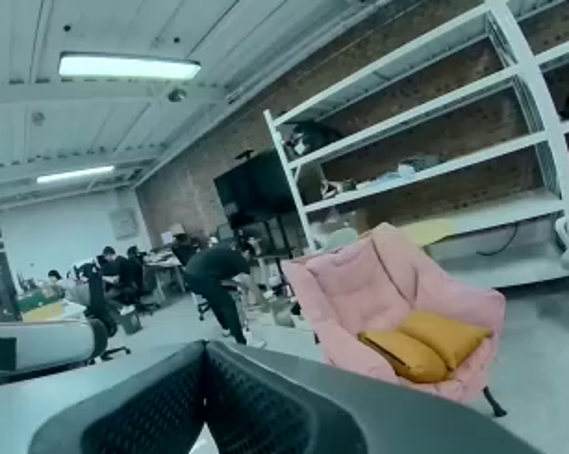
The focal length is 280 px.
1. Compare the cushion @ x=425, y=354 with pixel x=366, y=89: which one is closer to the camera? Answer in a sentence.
In the comparison between the cushion @ x=425, y=354 and pixel x=366, y=89, the closer to the camera is the cushion @ x=425, y=354.
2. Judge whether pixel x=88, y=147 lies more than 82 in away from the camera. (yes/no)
Yes.
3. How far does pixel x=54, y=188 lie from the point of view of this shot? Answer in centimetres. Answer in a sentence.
Relative to the camera, pixel x=54, y=188 sits at a depth of 424.7 cm.
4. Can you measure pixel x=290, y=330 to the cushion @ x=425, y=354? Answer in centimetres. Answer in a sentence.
The 3D distance between pixel x=290, y=330 and the cushion @ x=425, y=354 comes to 201.2 cm.
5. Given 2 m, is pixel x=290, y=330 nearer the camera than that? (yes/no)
No.
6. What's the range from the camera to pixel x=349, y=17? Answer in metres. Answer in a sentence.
Pixel x=349, y=17 lies at roughly 2.387 m from the camera.
